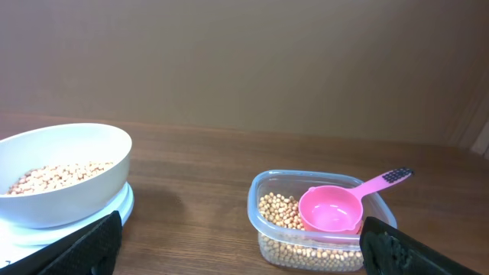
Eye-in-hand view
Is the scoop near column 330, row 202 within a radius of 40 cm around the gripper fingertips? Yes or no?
Yes
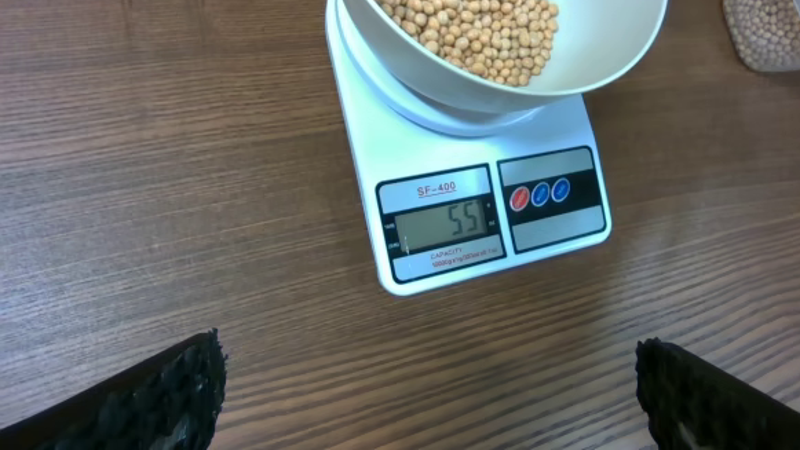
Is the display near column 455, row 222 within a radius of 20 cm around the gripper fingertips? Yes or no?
Yes
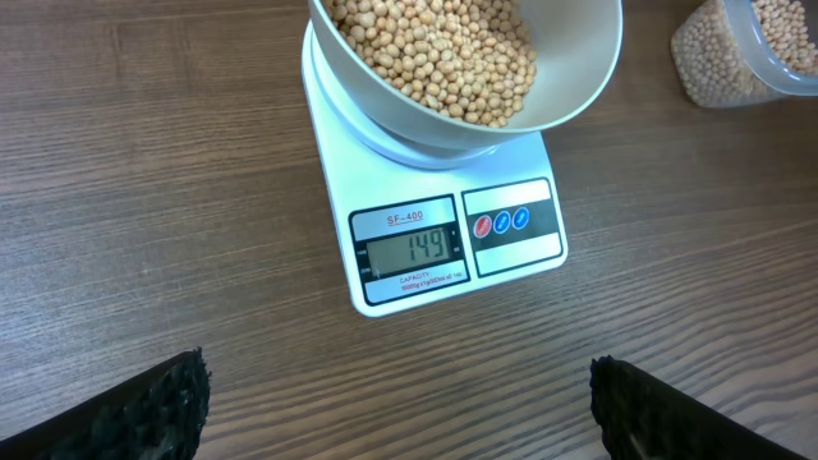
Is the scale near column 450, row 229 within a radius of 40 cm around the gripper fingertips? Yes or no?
Yes
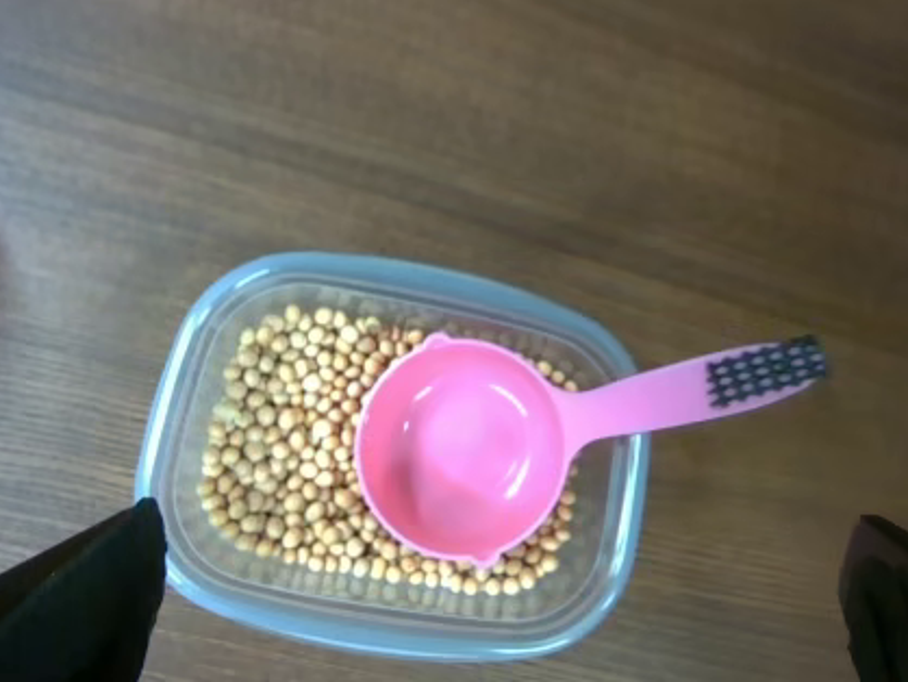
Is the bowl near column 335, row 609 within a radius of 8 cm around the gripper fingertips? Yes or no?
No
